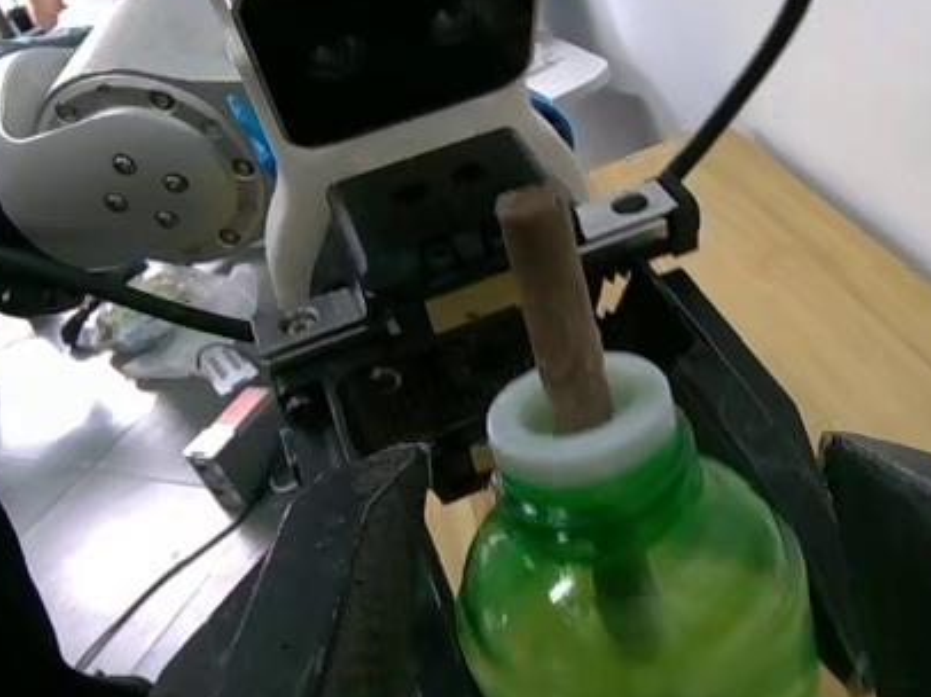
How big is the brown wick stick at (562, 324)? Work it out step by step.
True size ≈ 2.6 cm
Endpoints: (527, 188), (589, 427)
Size in pixels = √((589 - 527)² + (427 - 188)²) = 247 px
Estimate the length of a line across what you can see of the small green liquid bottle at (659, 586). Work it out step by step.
True size ≈ 4.0 cm
Endpoints: (476, 674), (782, 528)
Size in pixels = √((782 - 476)² + (674 - 528)²) = 339 px
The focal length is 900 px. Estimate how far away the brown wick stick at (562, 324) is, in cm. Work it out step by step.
Depth = focal length · true size / size in pixels = 900 · 2.6 / 247 = 9.5 cm
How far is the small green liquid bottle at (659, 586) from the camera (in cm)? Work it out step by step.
Depth = focal length · true size / size in pixels = 900 · 4.0 / 339 = 10.6 cm
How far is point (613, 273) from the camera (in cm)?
16.2
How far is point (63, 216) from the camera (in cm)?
23.2
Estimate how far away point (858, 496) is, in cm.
9.3
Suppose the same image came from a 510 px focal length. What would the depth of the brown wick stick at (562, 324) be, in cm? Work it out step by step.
Depth = focal length · true size / size in pixels = 510 · 2.6 / 247 = 5.4 cm
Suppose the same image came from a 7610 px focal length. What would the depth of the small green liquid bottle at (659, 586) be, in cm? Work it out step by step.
Depth = focal length · true size / size in pixels = 7610 · 4.0 / 339 = 89.8 cm
